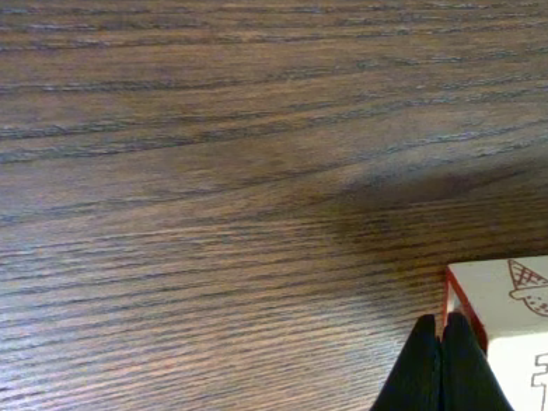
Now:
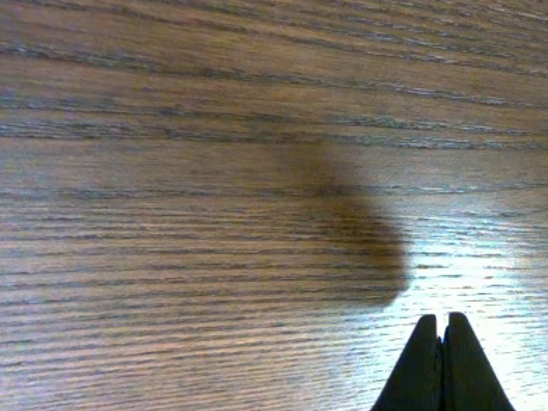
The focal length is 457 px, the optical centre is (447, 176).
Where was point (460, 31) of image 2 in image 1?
[114, 5]
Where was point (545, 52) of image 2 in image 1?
[256, 11]
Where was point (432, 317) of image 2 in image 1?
on the gripper
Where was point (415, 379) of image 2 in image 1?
on the gripper
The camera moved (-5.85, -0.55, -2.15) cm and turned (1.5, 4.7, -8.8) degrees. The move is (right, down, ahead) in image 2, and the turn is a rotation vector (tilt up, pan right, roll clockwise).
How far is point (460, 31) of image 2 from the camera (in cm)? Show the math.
In image 1: (114, 5)
Lens distortion: small
Without the rotation = (114, 5) rotated by (-1.5, -4.7, 8.8) degrees = (89, -46)
Disparity in x = 89 - 460 = -371 px
Pixels from centre = 89 - 447 = -358 px
Depth = (focal length * move right - pixels from centre * move ahead) / disparity = (457 * (-5.85) - (-358) * (-2.15)) / (-371) = (-2673.45 - 769.7) / (-371) = -3443.15 / (-371) = 9.3 cm
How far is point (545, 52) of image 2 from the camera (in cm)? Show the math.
In image 1: (256, 11)
Lens distortion: small
Without the rotation = (256, 11) rotated by (-1.5, -4.7, 8.8) degrees = (240, -12)
Disparity in x = 240 - 545 = -305 px
Pixels from centre = 240 - 447 = -207 px
Depth = (focal length * move right - pixels from centre * move ahead) / disparity = (457 * (-5.85) - (-207) * (-2.15)) / (-305) = (-2673.45 - 445.05) / (-305) = -3118.5 / (-305) = 10.2 cm
